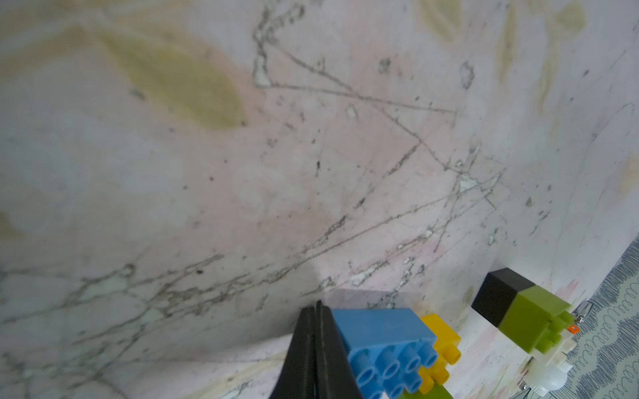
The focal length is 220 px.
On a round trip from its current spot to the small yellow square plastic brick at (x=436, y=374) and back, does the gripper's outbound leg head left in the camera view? no
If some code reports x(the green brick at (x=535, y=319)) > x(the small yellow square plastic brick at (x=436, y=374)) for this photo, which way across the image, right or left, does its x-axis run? right
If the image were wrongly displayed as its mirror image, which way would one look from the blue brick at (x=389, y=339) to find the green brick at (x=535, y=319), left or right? left
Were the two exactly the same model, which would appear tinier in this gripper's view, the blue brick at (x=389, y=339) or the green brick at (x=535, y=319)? the green brick
